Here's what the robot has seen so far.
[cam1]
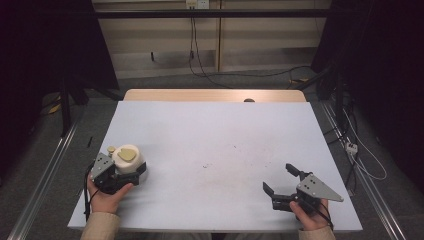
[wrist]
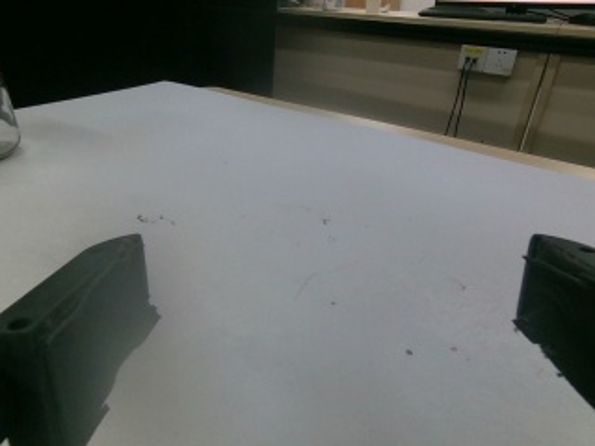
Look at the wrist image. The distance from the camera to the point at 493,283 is 23 cm.
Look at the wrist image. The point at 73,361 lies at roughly 6 cm from the camera.
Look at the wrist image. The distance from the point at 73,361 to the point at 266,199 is 26 cm.
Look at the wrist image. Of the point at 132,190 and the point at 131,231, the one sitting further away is the point at 132,190.
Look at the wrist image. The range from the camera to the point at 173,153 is 40 cm.
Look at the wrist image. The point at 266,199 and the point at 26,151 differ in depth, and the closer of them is the point at 266,199.
